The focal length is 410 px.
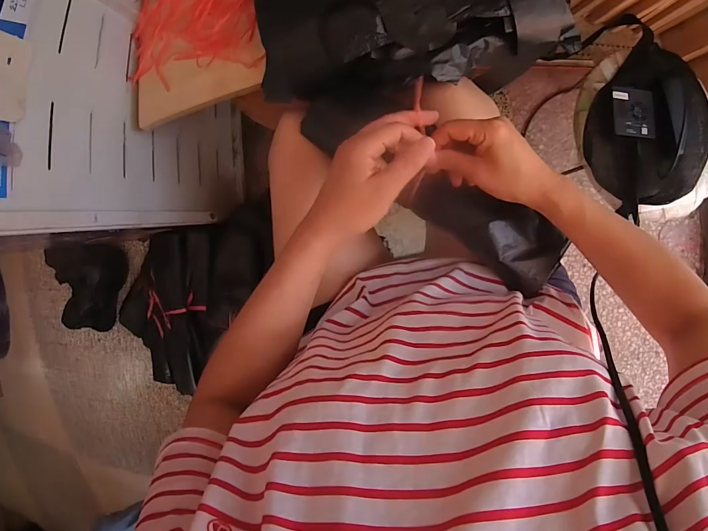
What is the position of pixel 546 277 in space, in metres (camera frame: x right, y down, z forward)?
(0.205, 0.016, 0.405)

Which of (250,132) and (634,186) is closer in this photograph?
(634,186)

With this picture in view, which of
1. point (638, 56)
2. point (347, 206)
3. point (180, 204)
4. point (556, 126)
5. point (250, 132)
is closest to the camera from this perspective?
point (347, 206)

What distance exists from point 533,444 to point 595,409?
4.5 centimetres

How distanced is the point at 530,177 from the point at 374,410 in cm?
24.9

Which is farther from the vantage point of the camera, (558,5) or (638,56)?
(638,56)

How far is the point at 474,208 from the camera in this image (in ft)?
1.30

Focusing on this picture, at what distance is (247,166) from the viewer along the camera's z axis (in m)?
1.01

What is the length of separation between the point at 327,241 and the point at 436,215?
13.3 cm

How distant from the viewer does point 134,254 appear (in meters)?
1.07

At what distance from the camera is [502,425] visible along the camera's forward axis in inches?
7.95

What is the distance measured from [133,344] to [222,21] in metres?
1.01

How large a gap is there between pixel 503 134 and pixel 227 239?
639mm

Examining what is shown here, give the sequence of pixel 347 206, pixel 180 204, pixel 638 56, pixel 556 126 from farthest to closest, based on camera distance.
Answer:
pixel 556 126 → pixel 180 204 → pixel 638 56 → pixel 347 206

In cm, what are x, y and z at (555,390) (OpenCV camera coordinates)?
(11.5, 7.7, 21.2)

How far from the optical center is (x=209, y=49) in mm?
491

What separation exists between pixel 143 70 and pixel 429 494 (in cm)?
64.7

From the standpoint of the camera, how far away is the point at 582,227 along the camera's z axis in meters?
0.33

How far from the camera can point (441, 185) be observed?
0.41m

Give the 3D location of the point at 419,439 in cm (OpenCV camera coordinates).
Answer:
(3.3, 9.7, 21.2)

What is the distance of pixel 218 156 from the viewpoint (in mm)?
872

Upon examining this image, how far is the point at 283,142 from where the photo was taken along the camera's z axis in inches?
18.77
